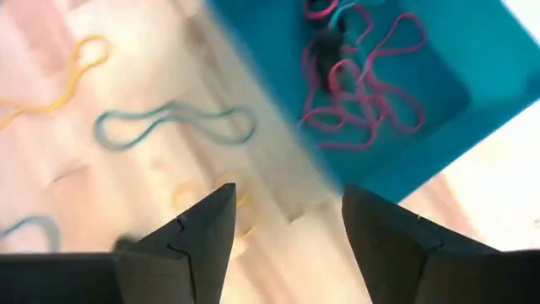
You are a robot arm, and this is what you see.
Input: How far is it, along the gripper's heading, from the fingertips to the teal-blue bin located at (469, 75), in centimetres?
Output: 17.2 centimetres
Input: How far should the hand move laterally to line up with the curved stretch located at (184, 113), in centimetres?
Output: left by 9.0 centimetres
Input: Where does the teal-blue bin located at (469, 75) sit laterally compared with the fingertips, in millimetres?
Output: right by 180 millimetres
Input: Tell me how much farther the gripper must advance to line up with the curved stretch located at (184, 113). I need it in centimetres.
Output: 15.9 centimetres
